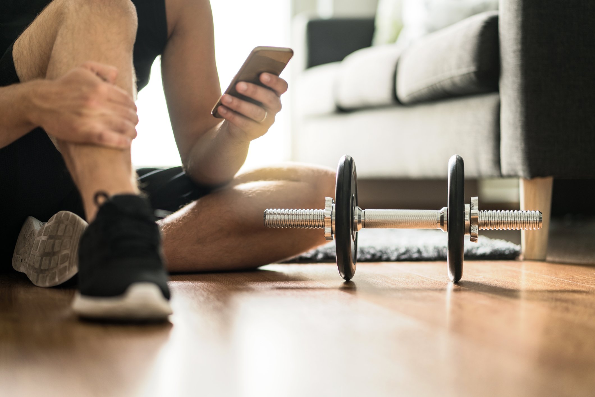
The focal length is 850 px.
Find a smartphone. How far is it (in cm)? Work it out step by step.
Location: (255, 70)
Endpoints: (210, 111), (284, 47)
Apparent size = √((284 − 210)² + (111 − 47)²) = 98 px
Actual size ≈ 13.5 cm
Distance from the camera = focal length × actual size ÷ apparent size = 850 × 13.5 ÷ 98 = 117.1 cm
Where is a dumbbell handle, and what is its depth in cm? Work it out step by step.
Location: (404, 219)
Endpoints: (264, 216), (540, 221)
Apparent size = √((540 − 264)² + (221 − 216)²) = 276 px
Actual size ≈ 37.9 cm
Distance from the camera = focal length × actual size ÷ apparent size = 850 × 37.9 ÷ 276 = 116.7 cm
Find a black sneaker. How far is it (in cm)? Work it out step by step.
Location: (122, 264)
Endpoints: (121, 195), (122, 319)
Apparent size = √((122 − 121)² + (319 − 195)²) = 124 px
Actual size ≈ 13.0 cm
Distance from the camera = focal length × actual size ÷ apparent size = 850 × 13.0 ÷ 124 = 89.1 cm
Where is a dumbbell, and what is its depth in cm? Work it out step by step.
Location: (357, 219)
Endpoints: (264, 216), (540, 219)
Apparent size = √((540 − 264)² + (219 − 216)²) = 276 px
Actual size ≈ 37.0 cm
Distance from the camera = focal length × actual size ÷ apparent size = 850 × 37.0 ÷ 276 = 113.9 cm
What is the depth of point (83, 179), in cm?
96.3
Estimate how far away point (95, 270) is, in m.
0.89
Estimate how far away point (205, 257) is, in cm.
128.3
